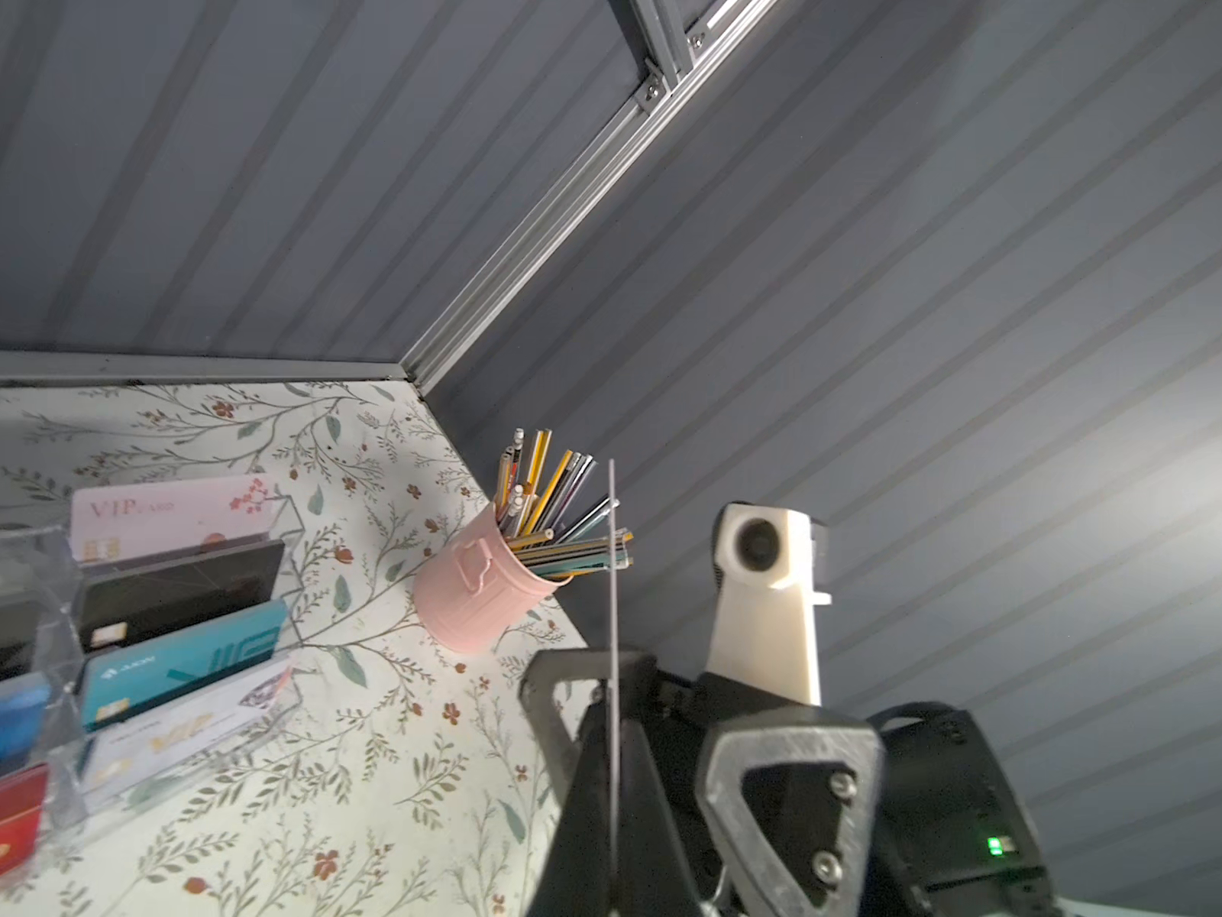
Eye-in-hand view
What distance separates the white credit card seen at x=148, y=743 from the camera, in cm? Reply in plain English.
Seen from the camera, the white credit card seen at x=148, y=743 lies at a depth of 24.2 centimeters.
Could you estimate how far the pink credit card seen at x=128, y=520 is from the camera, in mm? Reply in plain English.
From the viewpoint of this photo, the pink credit card seen at x=128, y=520 is 231 millimeters away.
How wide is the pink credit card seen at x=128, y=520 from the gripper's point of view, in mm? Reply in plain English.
The physical width of the pink credit card seen at x=128, y=520 comes out to 32 millimeters.
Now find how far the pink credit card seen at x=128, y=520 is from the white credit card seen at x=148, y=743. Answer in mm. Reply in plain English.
Straight-line distance, the white credit card seen at x=148, y=743 to the pink credit card seen at x=128, y=520: 100 millimeters.
